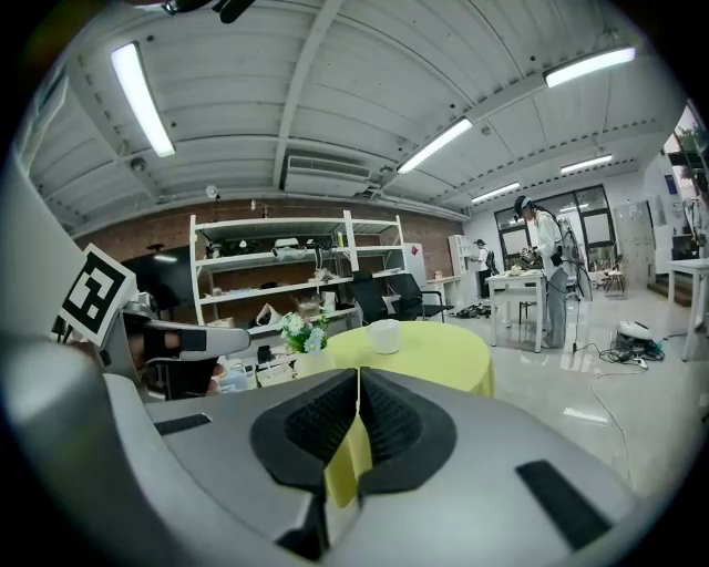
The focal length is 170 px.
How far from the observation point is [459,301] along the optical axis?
169.79 inches

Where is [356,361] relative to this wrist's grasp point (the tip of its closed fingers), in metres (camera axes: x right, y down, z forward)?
(0.001, 0.219, 0.454)

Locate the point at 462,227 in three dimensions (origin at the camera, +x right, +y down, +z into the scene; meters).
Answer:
(4.160, -2.266, 5.863)

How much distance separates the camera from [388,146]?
7.825 ft

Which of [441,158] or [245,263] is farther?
[441,158]

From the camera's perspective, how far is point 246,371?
161.4 cm

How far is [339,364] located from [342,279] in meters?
2.035

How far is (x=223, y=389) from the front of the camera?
1.366 meters

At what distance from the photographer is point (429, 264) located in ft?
15.411

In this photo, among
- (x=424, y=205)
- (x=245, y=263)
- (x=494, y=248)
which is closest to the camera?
(x=245, y=263)

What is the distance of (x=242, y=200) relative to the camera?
2.479 meters

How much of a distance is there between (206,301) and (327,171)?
8.598 ft

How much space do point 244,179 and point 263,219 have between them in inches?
58.48

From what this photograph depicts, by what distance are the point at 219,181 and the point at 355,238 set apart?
290.8 centimetres

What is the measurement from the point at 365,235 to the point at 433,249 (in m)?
2.511

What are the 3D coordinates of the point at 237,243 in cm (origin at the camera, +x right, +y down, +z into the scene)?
(-168.0, -58.0, 202.3)

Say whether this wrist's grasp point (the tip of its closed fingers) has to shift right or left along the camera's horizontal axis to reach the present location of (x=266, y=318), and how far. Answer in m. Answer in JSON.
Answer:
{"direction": "left", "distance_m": 1.279}

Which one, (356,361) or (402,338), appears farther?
(402,338)

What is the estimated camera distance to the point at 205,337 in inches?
5.00

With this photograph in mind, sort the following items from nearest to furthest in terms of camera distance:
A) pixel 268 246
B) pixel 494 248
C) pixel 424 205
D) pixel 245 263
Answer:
pixel 245 263 → pixel 268 246 → pixel 424 205 → pixel 494 248

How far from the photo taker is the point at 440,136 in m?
1.664

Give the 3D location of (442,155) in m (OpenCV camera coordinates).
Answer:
(1.659, -2.528, 2.604)

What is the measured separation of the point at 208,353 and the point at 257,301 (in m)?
2.862

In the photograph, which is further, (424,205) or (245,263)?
(424,205)

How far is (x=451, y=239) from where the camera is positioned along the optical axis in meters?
5.213

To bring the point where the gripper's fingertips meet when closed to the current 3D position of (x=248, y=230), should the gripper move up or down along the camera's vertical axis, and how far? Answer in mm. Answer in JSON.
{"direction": "up", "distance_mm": 844}

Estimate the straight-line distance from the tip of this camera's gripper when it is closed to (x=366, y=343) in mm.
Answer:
629
